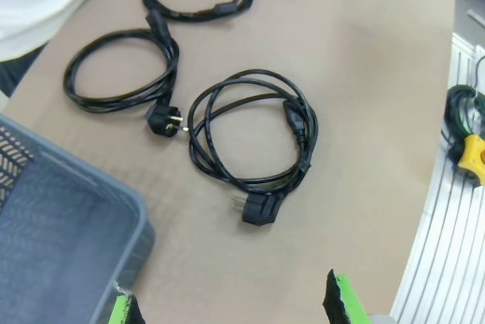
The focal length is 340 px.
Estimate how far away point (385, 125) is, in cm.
43.7
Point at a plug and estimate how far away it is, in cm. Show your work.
Pixel: (162, 117)
Edge pixels: (160, 135), (167, 106)
Size in the image = sqrt((167 - 160)**2 + (135 - 106)**2) = 30 px
Real size ~ 3.5 cm
Depth = focal length * real size / size in the image = 340 * 3.5 / 30 = 39.7 cm
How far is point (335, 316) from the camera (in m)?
0.127
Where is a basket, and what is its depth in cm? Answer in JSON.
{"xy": [45, 236], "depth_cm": 36.4}
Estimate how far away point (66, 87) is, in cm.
39.2
